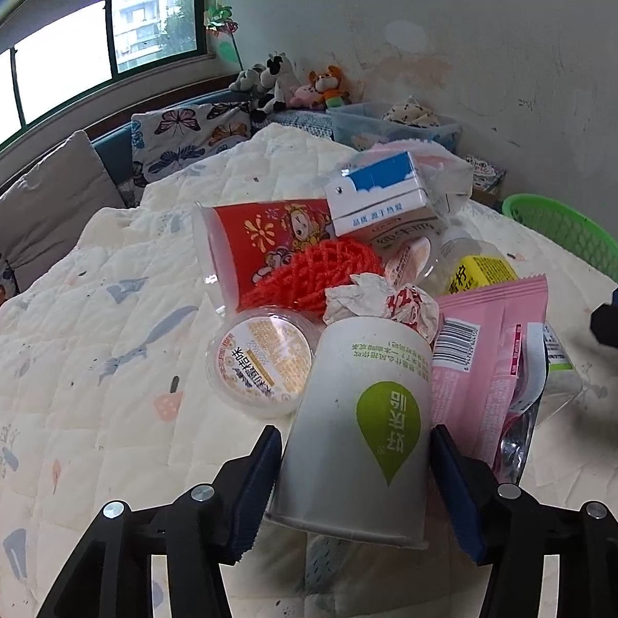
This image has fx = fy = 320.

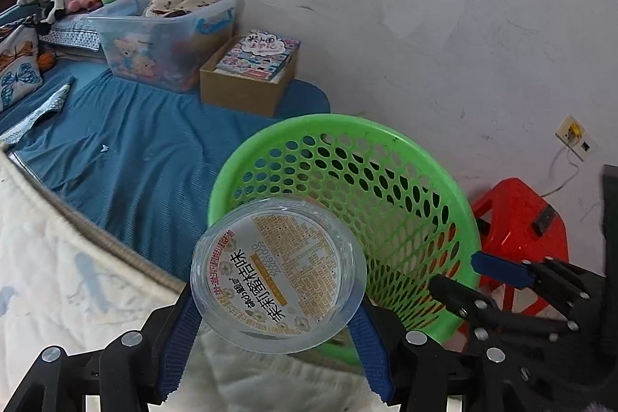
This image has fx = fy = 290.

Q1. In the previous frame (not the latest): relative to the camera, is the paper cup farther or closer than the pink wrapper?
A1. closer

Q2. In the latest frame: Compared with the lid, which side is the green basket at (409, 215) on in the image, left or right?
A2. right

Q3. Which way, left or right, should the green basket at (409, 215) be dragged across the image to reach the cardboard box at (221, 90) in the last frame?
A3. left

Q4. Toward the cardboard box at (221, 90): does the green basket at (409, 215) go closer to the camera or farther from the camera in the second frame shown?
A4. farther

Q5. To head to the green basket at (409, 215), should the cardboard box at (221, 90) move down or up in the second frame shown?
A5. down

